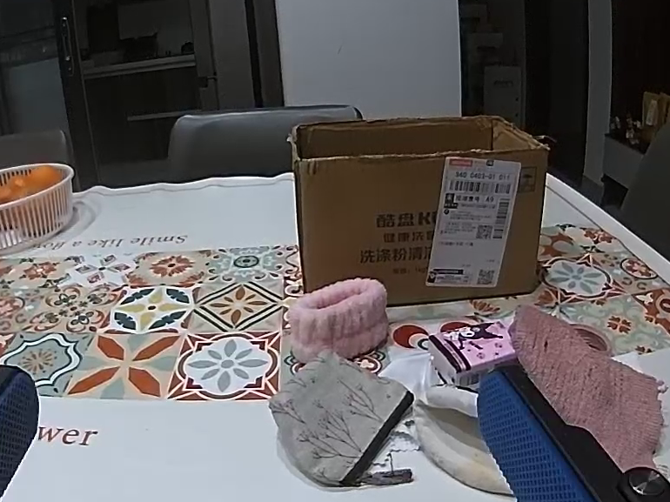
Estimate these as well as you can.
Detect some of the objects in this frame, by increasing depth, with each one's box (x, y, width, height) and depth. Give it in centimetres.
- pink knitted cloth: [512, 305, 152, 166], 28.0 cm
- gray fabric pouch: [270, 354, 142, 132], 33.4 cm
- pink patterned packet: [427, 319, 90, 70], 36.4 cm
- pink knitted cloth: [288, 278, 101, 84], 41.1 cm
- cardboard box: [292, 117, 255, 188], 45.1 cm
- orange fruit: [21, 164, 41, 30], 80.7 cm
- dark gray chair: [168, 105, 192, 78], 95.5 cm

